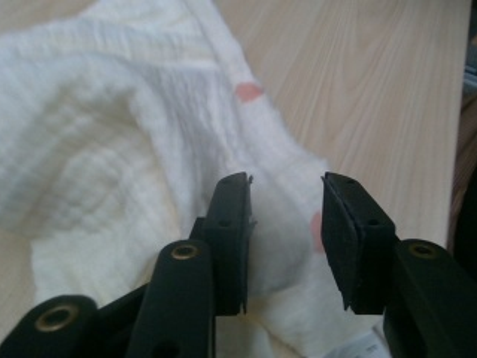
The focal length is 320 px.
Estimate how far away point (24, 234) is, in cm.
11.7
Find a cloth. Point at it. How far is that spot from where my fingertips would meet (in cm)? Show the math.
Where the fingertips would meet: pixel (282, 200), depth ≈ 11.4 cm
Cloth: pixel (88, 112), depth ≈ 10.2 cm
Ahead = object depth − fingertip depth = 10.2 − 11.4 = -1.2 cm
Right of the fingertips ≈ -6.2 cm
Down from the fingertips ≈ -2.9 cm
Distance = √(ahead² + right² + down²) = √((-1.2)² + (-6.2)² + (-2.9)²) = 6.9 cm
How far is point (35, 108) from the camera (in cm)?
9.7
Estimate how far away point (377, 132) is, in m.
0.186
